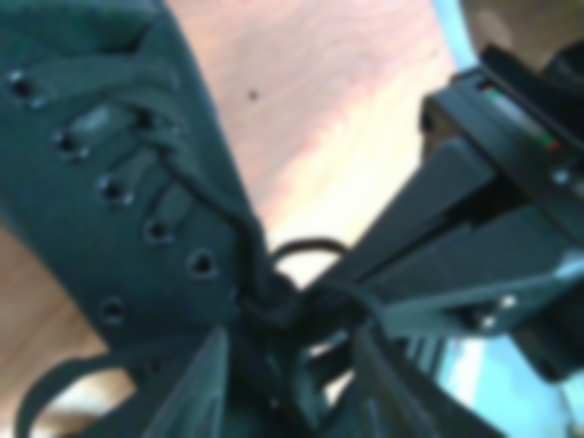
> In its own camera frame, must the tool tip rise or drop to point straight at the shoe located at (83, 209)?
up
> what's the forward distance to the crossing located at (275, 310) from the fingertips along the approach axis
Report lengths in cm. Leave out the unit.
1.2
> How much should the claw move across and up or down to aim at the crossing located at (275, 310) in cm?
left 0.5, then up 0.3
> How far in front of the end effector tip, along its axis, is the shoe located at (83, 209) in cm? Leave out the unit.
1.5
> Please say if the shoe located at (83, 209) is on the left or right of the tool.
left
